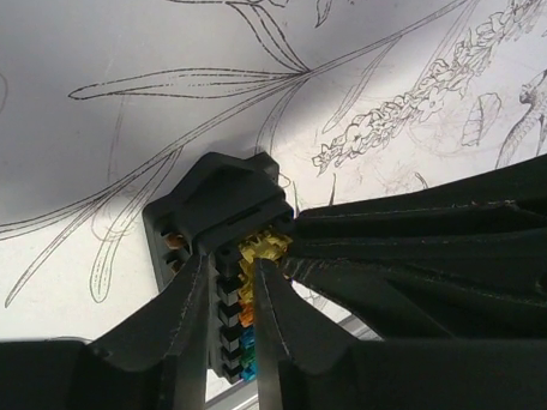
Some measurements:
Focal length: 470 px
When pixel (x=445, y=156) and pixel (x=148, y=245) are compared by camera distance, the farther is pixel (x=445, y=156).
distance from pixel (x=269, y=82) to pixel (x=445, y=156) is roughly 16.6cm
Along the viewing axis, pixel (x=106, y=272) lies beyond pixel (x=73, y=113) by 4.3cm.
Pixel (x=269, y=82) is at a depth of 15.6cm.
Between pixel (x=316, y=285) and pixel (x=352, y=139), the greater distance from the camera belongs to pixel (x=352, y=139).
